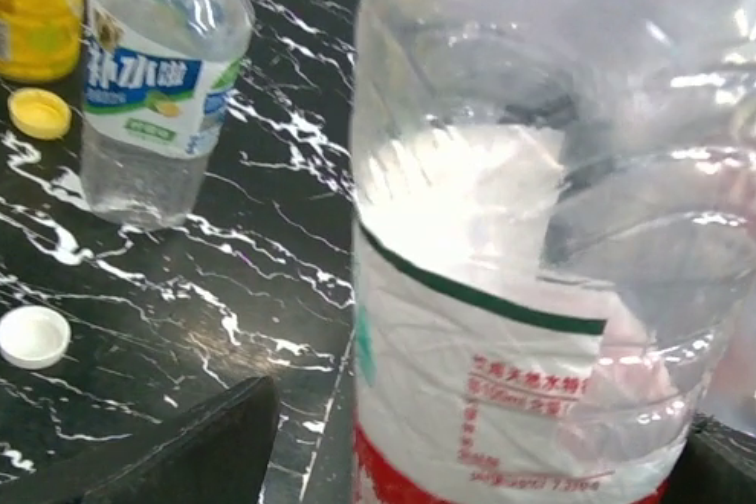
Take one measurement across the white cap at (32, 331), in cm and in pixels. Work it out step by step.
Actual span ~ 3.3 cm
Endpoints: (32, 306), (32, 368)
Apparent span = 368 - 306 = 62 px
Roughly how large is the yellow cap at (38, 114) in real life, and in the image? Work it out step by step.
Actual span ~ 3.2 cm
Endpoints: (38, 89), (38, 138)
Apparent span = 138 - 89 = 49 px
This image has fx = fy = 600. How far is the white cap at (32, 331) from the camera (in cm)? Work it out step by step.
Distance = focal length * actual span / apparent span = 600 * 3.3 / 62 = 31.9 cm
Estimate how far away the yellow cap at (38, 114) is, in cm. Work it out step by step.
Distance = focal length * actual span / apparent span = 600 * 3.2 / 49 = 39.2 cm
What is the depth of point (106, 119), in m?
0.296
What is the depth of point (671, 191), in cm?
5.9
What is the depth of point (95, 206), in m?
0.360
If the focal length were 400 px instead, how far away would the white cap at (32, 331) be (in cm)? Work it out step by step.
Distance = focal length * actual span / apparent span = 400 * 3.3 / 62 = 21.3 cm
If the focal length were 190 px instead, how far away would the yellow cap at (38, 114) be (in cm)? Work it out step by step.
Distance = focal length * actual span / apparent span = 190 * 3.2 / 49 = 12.4 cm
